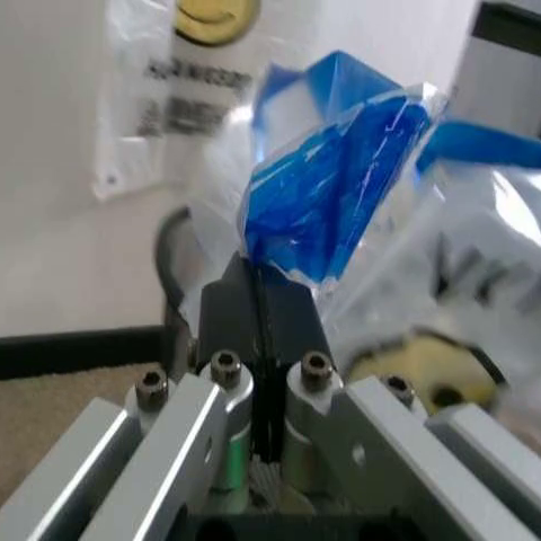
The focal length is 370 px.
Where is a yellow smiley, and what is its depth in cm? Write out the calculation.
Pixel: (218, 25)
Edge pixels: (176, 23), (251, 23)
Span in the image = 251 − 176 = 75 px
True span ≈ 9.5 cm
Depth = focal length × true span ÷ span in the image = 370 × 9.5 ÷ 75 = 46.9 cm
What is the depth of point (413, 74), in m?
0.64
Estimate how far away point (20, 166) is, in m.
0.43
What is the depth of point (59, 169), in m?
0.45
